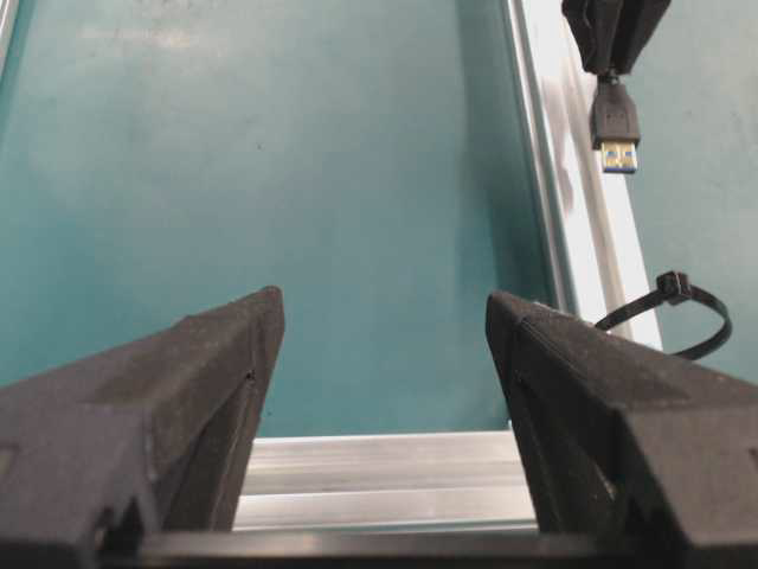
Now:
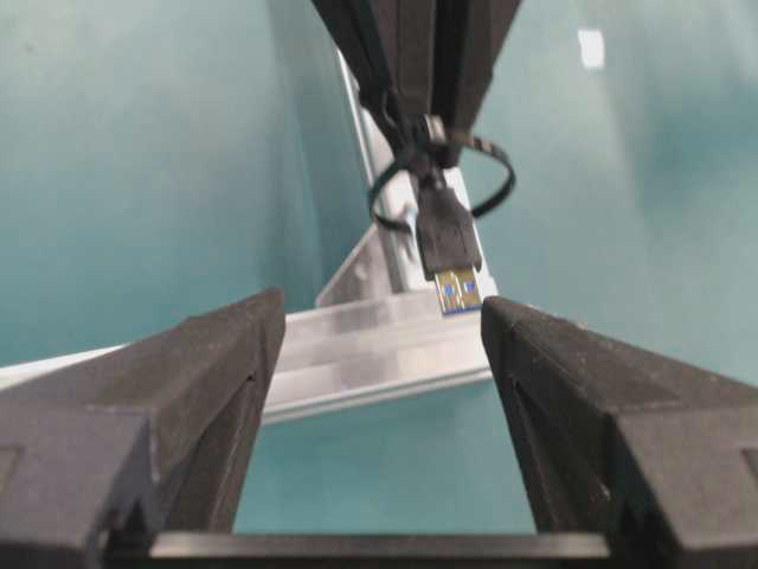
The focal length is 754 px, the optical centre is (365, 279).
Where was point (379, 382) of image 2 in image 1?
hidden
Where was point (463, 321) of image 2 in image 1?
hidden
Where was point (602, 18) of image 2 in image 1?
out of view
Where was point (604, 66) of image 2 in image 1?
out of view
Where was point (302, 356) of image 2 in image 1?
[496, 472]
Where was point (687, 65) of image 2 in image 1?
out of view
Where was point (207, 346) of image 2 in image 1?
on the gripper
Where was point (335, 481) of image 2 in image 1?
out of view
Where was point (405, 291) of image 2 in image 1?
hidden
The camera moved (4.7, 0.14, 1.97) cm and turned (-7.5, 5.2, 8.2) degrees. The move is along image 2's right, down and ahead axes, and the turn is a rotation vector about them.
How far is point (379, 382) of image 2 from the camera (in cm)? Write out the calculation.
In image 1: hidden, so can't triangulate
Estimated depth ≈ 24.0 cm
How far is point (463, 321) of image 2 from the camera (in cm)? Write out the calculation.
In image 1: hidden, so can't triangulate
Estimated depth ≈ 25.1 cm
